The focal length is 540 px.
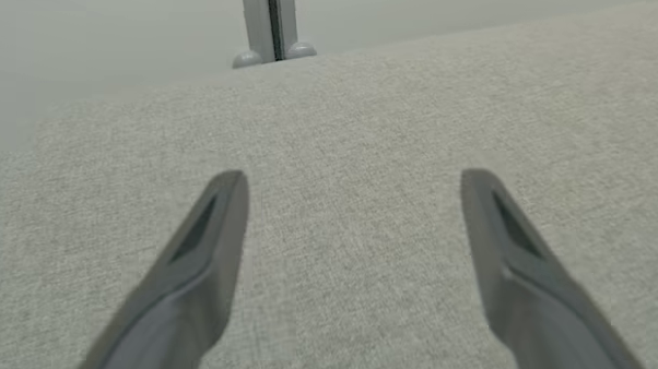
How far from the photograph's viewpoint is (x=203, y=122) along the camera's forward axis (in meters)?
0.285

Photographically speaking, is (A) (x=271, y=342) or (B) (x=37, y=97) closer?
(A) (x=271, y=342)

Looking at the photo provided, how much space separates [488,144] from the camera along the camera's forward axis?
9.53 inches

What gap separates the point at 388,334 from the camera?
16.4 centimetres

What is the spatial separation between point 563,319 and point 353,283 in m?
0.116

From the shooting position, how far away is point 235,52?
0.682m

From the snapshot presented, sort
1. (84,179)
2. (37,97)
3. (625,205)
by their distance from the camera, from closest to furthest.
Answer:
(625,205)
(84,179)
(37,97)

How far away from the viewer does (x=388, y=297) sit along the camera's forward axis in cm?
17.6

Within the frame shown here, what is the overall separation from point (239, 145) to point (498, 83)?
0.150 meters

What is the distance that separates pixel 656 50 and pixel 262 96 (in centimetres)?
25.4

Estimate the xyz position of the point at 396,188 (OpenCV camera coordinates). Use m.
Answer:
(0.028, 0.001, 0.221)

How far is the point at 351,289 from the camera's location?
17.9 cm

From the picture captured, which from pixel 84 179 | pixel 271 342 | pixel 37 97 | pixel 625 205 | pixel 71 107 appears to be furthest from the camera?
pixel 37 97

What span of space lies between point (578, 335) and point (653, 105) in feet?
0.807

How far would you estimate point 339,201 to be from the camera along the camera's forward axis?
216mm

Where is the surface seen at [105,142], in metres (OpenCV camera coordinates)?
(-0.112, -0.022, 0.275)

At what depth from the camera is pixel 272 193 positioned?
22.3cm

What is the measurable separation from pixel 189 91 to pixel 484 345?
236 millimetres

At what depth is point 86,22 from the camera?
0.607 m

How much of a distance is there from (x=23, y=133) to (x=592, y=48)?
344mm

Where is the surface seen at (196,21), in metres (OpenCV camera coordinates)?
(-0.159, -0.198, 0.644)
